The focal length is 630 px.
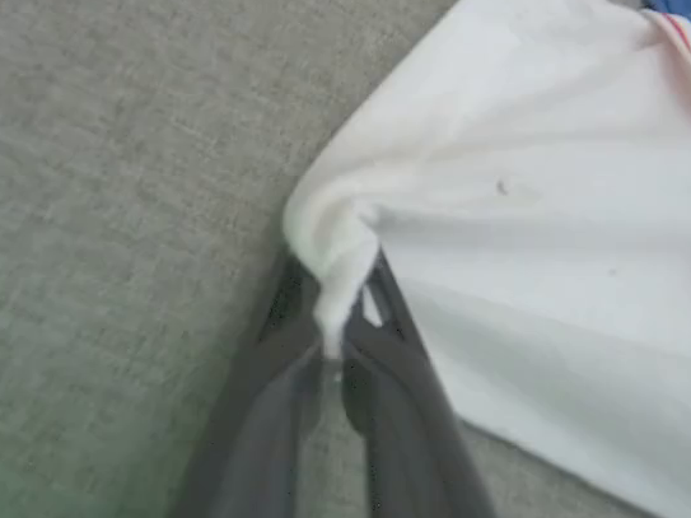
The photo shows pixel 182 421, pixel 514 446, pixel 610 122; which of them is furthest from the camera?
pixel 610 122

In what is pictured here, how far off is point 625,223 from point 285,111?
0.244 feet

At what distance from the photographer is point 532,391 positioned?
11.2 centimetres

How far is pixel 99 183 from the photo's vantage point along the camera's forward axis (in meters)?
0.087

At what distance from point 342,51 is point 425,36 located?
19 mm

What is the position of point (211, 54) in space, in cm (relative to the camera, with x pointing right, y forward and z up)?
(-2.3, 10.3, 3.6)

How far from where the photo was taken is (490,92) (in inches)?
4.95

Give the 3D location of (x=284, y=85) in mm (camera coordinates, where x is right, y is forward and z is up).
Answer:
(-11, 108, 31)

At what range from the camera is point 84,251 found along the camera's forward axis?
0.274 ft

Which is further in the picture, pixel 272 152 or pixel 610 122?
pixel 610 122

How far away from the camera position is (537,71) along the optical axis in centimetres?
13.4

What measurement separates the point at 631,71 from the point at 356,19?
7.2cm

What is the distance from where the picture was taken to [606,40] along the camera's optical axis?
150 mm

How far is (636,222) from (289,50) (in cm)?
8.0

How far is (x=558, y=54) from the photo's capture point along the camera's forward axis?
0.457 feet

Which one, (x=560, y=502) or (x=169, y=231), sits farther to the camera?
(x=560, y=502)

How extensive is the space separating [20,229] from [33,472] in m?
0.031

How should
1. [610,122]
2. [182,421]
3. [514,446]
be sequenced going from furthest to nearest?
[610,122], [514,446], [182,421]

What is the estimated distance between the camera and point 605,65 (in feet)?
0.478

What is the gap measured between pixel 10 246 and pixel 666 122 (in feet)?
0.461

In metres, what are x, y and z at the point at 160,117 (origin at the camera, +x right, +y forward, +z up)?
(-0.029, 0.095, 0.023)

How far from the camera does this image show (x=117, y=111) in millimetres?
92
